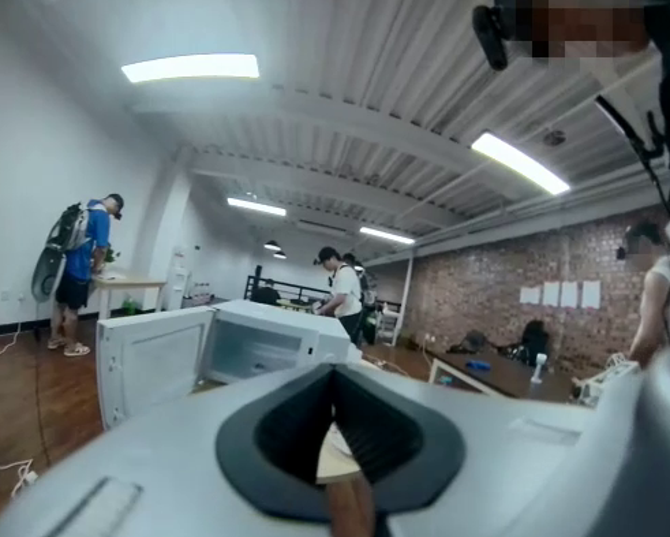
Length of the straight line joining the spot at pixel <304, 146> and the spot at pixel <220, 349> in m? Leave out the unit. 2.76
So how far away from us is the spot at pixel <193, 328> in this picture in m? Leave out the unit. 0.45
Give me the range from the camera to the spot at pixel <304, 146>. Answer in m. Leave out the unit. 2.57
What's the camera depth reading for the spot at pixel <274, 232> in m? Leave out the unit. 5.23
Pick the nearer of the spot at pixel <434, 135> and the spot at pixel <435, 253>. spot at pixel <434, 135>
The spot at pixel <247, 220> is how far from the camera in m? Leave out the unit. 5.03
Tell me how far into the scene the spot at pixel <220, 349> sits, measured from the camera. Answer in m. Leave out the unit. 0.60
